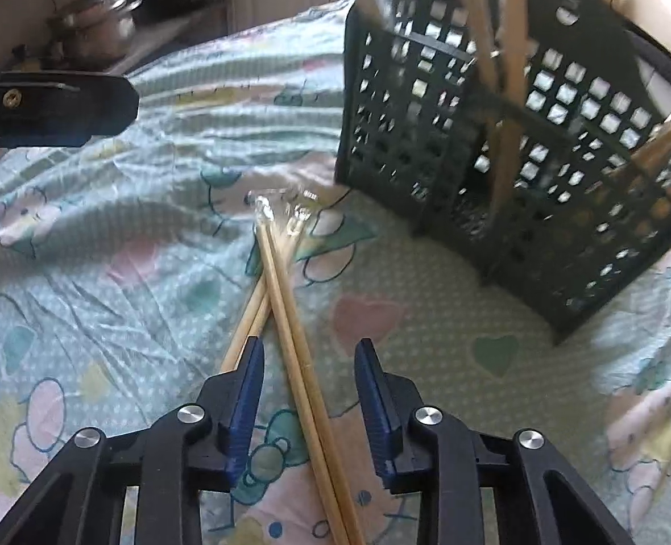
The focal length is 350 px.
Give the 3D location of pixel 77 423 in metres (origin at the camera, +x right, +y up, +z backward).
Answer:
(-0.113, -0.069, -0.113)

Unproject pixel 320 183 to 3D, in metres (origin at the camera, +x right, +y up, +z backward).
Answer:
(-0.009, 0.053, -0.205)

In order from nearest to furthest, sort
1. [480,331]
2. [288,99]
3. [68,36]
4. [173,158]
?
[480,331] < [173,158] < [288,99] < [68,36]

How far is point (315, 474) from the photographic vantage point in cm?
11.8

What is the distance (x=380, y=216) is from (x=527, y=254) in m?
0.09

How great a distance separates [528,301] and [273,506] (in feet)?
0.54

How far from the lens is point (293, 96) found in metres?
0.27

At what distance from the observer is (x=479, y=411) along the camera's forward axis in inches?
5.50

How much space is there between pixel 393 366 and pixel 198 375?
8.4 cm

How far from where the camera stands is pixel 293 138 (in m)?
0.24

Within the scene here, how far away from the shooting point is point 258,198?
19.3 cm

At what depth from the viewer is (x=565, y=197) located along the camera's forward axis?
12.6 centimetres

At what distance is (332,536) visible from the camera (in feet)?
0.35

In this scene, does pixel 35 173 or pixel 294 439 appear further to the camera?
pixel 35 173

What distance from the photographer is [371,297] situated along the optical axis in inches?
6.66

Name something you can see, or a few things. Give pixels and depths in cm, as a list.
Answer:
- basket (568, 208): 12.8 cm
- chopsticks (307, 373): 13.9 cm

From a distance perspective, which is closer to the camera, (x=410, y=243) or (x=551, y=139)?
(x=551, y=139)

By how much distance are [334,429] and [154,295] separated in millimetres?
106
